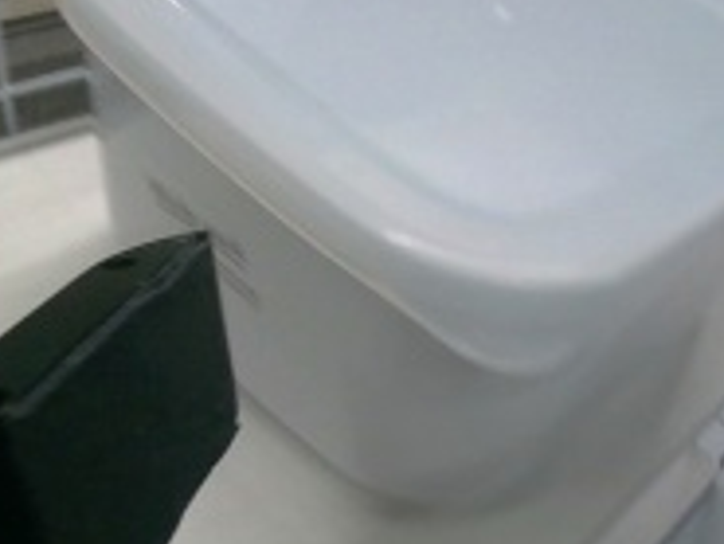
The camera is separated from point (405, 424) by 13.7 centimetres.
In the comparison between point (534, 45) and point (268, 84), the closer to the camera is point (268, 84).
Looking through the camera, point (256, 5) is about 14.8 centimetres away.
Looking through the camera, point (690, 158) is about 13.1 centimetres away.
